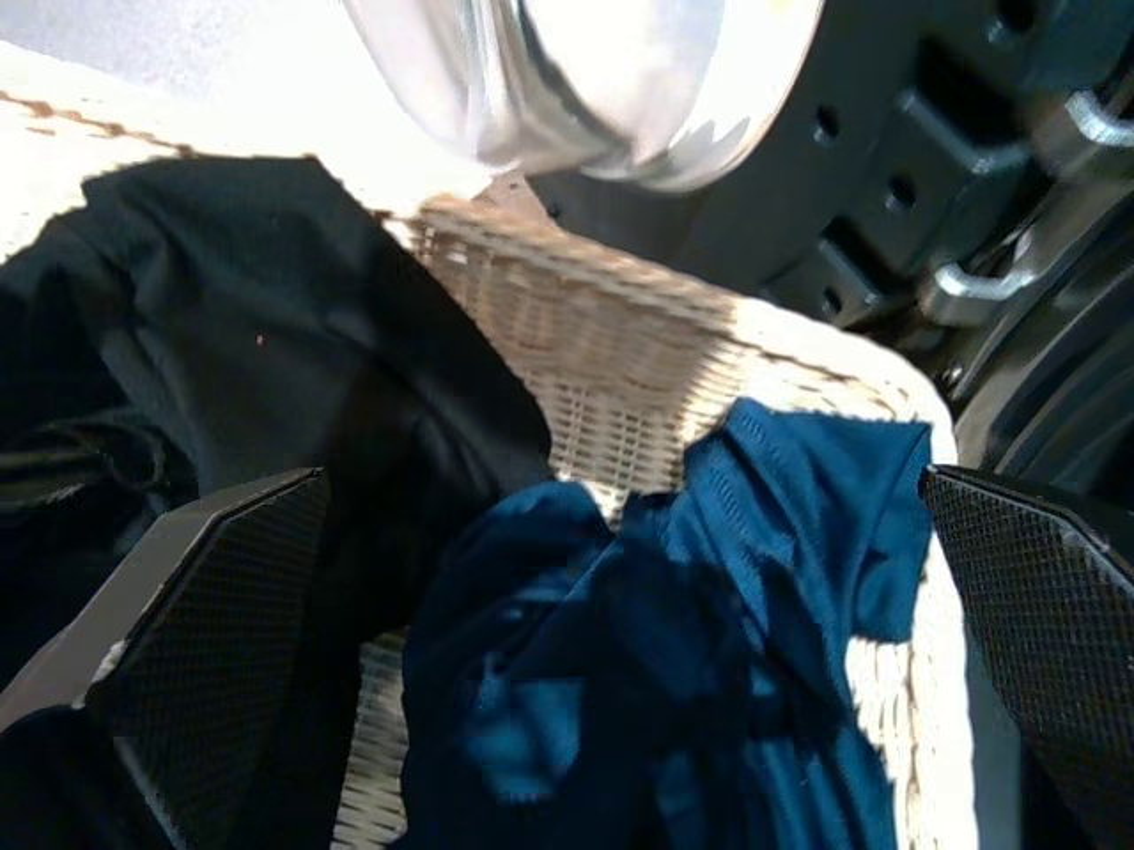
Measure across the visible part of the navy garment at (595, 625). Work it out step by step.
True size ≈ 15.3 cm
Edges: (413, 625), (911, 625)
Size in the image = 911 - 413 = 498 px
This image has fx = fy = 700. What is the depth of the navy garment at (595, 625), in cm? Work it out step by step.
Depth = focal length · true size / size in the image = 700 · 15.3 / 498 = 21.5 cm
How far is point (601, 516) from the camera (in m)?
0.24
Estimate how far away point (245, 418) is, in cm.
20.6
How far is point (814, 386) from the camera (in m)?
0.22
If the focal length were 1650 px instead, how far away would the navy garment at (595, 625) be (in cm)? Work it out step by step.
Depth = focal length · true size / size in the image = 1650 · 15.3 / 498 = 50.7 cm
